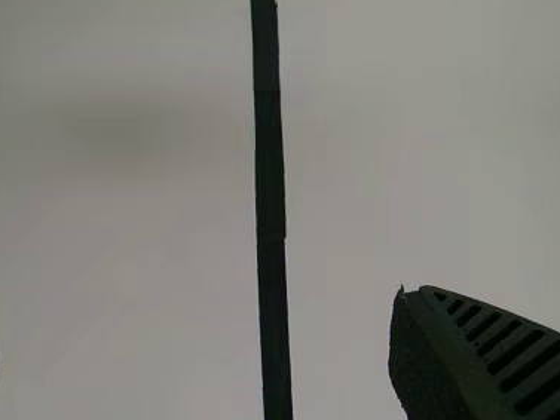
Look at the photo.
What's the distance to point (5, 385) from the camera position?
34.4 cm or so.
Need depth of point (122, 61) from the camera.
Its depth is about 41.9 cm.
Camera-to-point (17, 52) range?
Maybe 41.5 cm.
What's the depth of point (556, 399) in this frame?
Depth: 8.0 cm.
